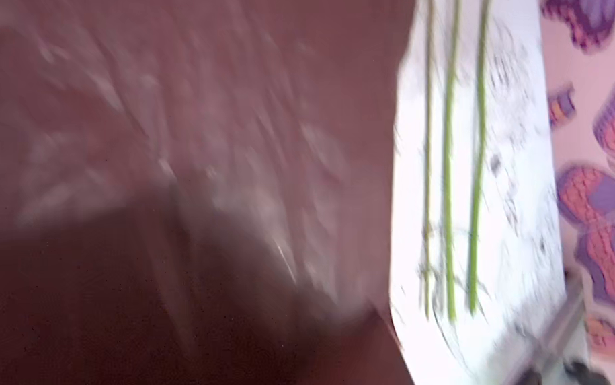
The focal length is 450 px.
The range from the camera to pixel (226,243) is 8.4 inches.
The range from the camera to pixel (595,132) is 24.6 inches.
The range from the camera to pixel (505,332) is 18.9 inches.
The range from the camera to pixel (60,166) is 6.0 inches.
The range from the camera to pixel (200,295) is 7.9 inches.
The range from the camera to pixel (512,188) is 19.8 inches.
